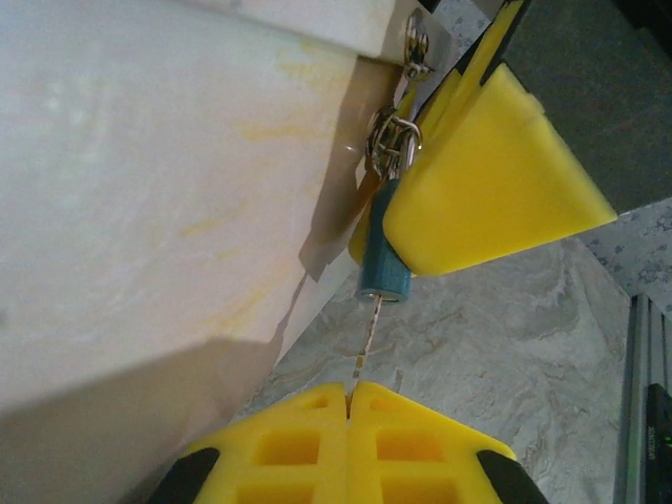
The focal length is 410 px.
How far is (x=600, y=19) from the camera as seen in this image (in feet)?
0.237

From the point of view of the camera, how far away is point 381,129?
0.310 feet

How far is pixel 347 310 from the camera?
274 mm

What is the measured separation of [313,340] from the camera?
246 mm

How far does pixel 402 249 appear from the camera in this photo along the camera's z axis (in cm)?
8.5

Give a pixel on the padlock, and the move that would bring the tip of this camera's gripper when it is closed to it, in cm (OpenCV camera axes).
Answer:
(381, 268), offset (0.7, -3.2, -0.7)

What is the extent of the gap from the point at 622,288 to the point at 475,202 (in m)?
0.643

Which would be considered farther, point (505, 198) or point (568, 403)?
point (568, 403)

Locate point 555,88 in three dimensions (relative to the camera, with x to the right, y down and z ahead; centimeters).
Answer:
(3.9, -3.0, 7.5)

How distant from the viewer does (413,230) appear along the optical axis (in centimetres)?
8.3

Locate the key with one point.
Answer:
(366, 342)

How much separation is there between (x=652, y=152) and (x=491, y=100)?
1.26 inches

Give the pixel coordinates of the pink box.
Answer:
(156,190)

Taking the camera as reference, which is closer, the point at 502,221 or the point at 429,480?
the point at 429,480

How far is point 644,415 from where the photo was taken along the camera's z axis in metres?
0.426

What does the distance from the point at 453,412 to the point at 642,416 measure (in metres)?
0.285

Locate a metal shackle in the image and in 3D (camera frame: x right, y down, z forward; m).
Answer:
(393, 143), at (0.012, -0.026, 0.097)

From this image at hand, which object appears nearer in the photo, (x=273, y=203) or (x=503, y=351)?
(x=273, y=203)

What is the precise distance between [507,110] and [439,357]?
251 mm

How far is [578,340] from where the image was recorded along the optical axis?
433 mm

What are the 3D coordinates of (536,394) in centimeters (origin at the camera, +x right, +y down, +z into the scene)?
(16.3, 11.9, 34.3)
